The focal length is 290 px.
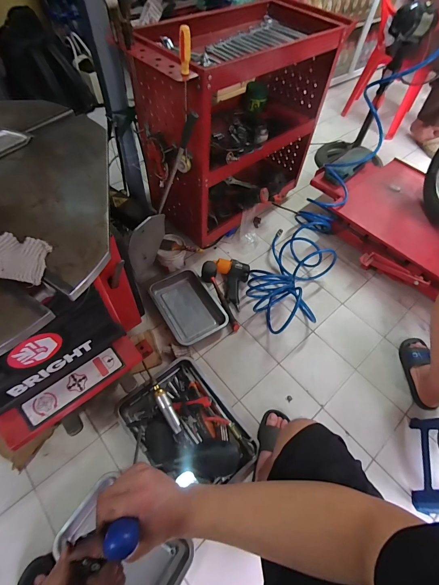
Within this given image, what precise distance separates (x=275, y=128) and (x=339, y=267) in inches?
26.98

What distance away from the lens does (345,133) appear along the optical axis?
193.5 centimetres

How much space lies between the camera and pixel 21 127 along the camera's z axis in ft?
1.803

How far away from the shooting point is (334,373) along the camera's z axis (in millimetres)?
1026

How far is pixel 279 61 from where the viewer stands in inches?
65.16

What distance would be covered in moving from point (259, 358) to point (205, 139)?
75.4cm

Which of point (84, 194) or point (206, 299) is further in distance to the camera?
point (206, 299)

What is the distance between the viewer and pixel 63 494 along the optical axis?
33.33 inches

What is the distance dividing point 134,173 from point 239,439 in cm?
114.1

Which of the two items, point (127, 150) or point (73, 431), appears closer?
point (73, 431)

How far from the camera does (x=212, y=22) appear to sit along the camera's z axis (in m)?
1.031

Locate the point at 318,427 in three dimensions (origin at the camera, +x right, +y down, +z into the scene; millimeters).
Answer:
(160, 218, 464)

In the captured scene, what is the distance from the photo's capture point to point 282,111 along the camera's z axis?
1.320 metres

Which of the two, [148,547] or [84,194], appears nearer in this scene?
[148,547]

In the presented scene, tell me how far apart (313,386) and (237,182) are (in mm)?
1062

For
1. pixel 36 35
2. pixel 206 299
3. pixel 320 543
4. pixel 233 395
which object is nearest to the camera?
pixel 320 543

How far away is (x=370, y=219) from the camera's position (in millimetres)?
1274

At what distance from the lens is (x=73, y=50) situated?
6.131 ft

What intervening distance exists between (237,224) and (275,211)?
302 mm

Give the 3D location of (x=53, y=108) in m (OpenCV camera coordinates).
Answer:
(-0.338, -0.375, 0.585)

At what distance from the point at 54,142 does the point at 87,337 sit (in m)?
0.407

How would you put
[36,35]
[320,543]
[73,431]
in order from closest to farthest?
[320,543], [73,431], [36,35]

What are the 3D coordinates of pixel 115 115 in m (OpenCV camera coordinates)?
(-0.389, -0.660, 1.071)
